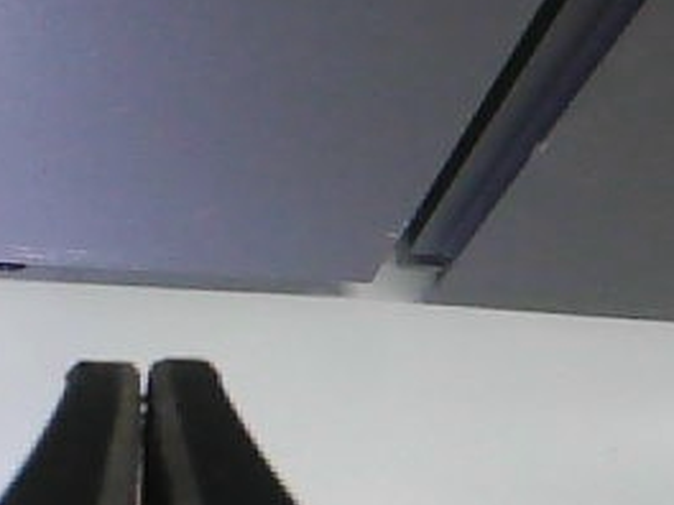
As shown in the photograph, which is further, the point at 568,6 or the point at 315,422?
the point at 315,422

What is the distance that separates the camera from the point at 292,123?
0.873 m

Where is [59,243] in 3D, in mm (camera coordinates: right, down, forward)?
(-231, -6, 1052)

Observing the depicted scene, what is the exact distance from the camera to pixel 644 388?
1.176m

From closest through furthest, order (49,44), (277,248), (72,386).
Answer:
1. (72,386)
2. (49,44)
3. (277,248)

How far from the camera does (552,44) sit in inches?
31.92

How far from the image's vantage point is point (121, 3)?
2.391 feet

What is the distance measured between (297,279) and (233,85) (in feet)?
1.286

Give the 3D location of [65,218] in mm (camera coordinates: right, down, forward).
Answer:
(-217, -26, 1006)

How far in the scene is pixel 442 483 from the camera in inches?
43.65

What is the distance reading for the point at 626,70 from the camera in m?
0.813

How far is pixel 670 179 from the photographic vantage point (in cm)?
95.7

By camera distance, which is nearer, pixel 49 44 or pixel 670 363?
pixel 49 44

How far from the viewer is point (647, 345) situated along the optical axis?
3.964 feet

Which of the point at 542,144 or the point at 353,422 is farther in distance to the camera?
the point at 353,422

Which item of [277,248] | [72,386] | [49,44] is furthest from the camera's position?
[277,248]

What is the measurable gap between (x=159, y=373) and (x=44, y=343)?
104.9cm

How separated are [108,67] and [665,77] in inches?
13.69

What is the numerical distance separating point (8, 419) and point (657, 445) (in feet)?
1.810

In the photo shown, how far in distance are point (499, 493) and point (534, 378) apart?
0.115 meters

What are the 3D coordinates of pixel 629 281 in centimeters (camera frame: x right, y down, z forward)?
(24.4, 2.3, 113.4)

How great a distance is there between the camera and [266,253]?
3.544ft

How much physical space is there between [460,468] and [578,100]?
39.3 centimetres
